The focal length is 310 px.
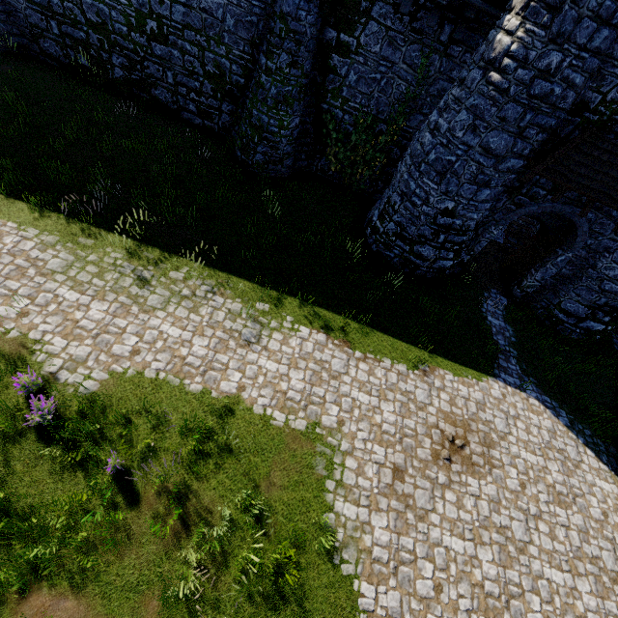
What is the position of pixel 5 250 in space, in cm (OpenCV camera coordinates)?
(-813, -156, 827)

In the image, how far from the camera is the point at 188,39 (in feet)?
40.4

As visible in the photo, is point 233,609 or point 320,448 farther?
point 320,448

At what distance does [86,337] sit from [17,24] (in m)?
15.8

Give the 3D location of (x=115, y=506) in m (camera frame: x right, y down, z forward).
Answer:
(-3.73, 3.80, 5.95)

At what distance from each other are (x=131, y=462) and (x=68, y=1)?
57.4 feet

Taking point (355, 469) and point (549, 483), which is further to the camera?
point (549, 483)

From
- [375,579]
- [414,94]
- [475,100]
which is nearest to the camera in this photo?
[375,579]

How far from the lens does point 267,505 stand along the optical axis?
6.68 m

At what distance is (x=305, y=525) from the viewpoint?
6.67 meters

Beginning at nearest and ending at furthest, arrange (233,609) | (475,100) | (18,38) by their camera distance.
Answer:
1. (233,609)
2. (475,100)
3. (18,38)

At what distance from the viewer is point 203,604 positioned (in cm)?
555

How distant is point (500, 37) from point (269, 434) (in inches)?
467

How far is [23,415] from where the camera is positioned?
633 cm

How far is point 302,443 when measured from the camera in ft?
25.0

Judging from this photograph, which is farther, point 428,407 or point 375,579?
point 428,407

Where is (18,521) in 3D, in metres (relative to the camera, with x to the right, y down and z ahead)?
(-5.08, 3.73, 5.41)

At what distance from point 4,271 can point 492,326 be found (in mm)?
16289

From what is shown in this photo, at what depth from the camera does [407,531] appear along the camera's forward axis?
719 centimetres

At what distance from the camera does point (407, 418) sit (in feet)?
29.0

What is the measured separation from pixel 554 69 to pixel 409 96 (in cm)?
525

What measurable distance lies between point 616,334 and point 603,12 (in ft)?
47.0

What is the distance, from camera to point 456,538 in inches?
292
